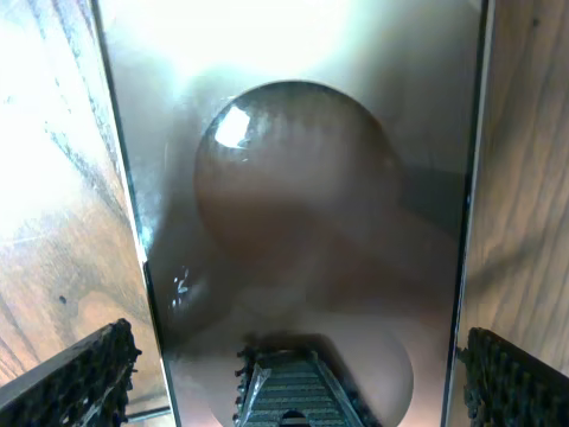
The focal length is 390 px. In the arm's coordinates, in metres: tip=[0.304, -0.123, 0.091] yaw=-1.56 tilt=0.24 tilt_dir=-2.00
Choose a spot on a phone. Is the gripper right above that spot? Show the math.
Phone: at (294, 178)
Where the gripper would land: (304, 350)
Error right in the picture: about 0.016 m (measured in the arm's xy plane; from this camera angle, the point appears left of the landing spot)
Error up in the picture: about -0.004 m
Picture right, in the arm's axes = (cos(yaw), sin(yaw)) = (cos(-1.56), sin(-1.56)) = (0.011, -1.000)
Picture up, in the arm's axes = (-sin(yaw), cos(yaw)) = (1.000, 0.011)
Move = error right * picture right + error up * picture up = 0.016 * (0.011, -1.000) + (-0.004) * (1.000, 0.011) = (-0.004, -0.016) m
Target = tip + move = (0.304, -0.123) + (-0.004, -0.016) = (0.300, -0.139) m
Length of the move = sqrt((-0.004)^2 + (-0.016)^2) = 0.016 m
Lined up (within 0.02 m)? 0.016 < 0.02, so yes
